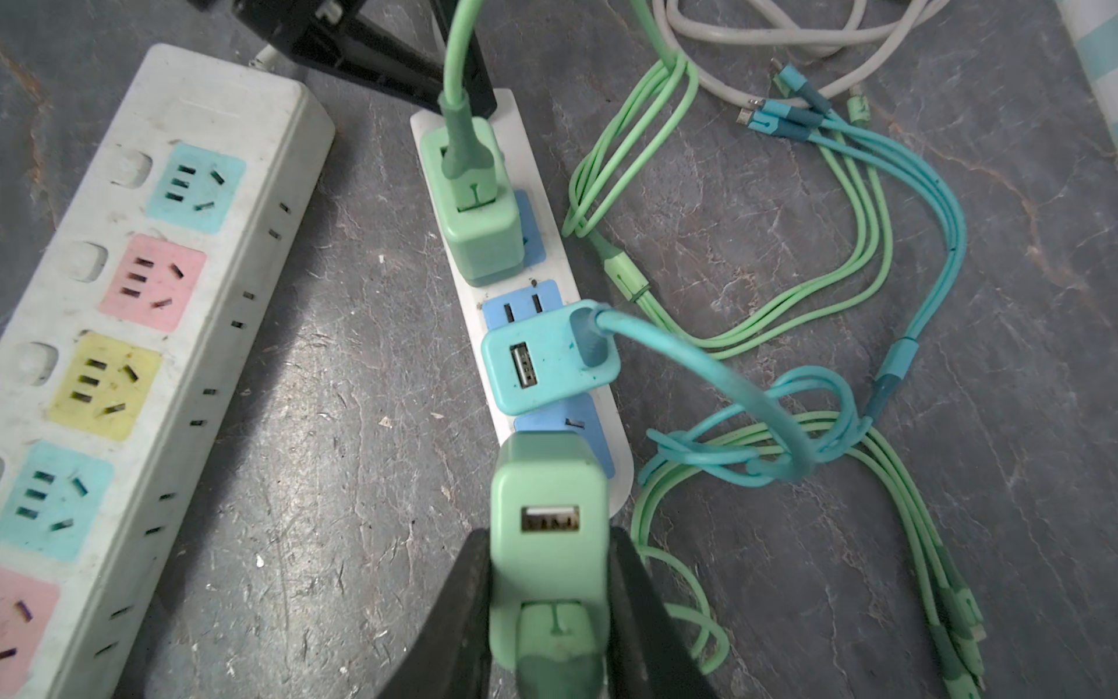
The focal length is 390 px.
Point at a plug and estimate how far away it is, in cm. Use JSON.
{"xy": [549, 357], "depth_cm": 11.8}
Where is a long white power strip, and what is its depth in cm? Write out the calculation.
Location: (541, 289)
Opposite edges: (468, 331), (579, 294)
Size in pixels = sqrt((579 - 468)^2 + (331 - 294)^2) = 117 px
Actual size: about 5.0 cm
Distance from the camera = focal length * actual size / size in pixels = 390 * 5.0 / 117 = 16.7 cm
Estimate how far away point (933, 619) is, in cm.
17.6
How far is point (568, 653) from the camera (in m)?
0.075
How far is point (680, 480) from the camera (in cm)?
18.1
